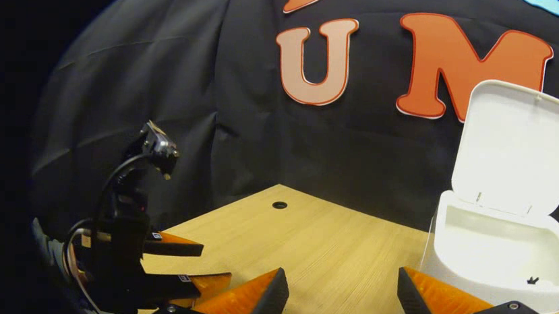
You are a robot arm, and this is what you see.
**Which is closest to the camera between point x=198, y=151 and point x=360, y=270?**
point x=360, y=270

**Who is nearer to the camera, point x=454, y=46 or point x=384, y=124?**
point x=454, y=46

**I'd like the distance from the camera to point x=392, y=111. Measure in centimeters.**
45.4 centimetres

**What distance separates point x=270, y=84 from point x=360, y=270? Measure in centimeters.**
69.4 centimetres

